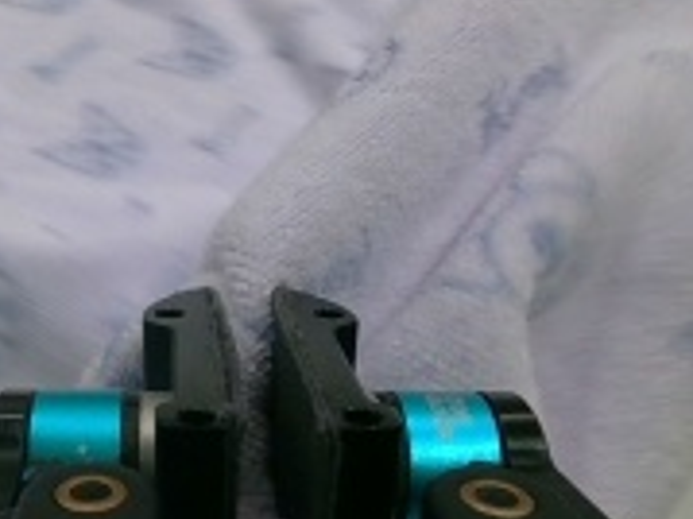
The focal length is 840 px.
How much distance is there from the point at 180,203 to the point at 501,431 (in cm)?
15.7

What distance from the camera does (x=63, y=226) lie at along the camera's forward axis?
0.213 metres

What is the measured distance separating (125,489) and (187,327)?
3.8 cm

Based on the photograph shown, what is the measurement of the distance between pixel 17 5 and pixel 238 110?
0.091 metres

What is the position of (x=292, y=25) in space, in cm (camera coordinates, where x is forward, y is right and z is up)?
(29.9, -2.0, 8.1)

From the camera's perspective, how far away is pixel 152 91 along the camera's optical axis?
264mm

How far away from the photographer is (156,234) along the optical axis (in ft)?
0.712

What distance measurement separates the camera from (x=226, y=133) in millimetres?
255

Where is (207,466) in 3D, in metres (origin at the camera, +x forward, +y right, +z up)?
(0.082, -0.014, -0.021)

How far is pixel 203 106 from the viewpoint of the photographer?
26.3 cm

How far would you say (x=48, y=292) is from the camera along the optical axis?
0.639 feet

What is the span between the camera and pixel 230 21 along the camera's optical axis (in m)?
0.296

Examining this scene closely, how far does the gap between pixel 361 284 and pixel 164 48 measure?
17.0cm

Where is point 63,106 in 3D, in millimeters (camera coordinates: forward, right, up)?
(251, -87, 48)

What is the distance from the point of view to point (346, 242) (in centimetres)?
14.0

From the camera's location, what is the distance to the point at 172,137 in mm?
250

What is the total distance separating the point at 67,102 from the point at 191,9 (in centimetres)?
6.6
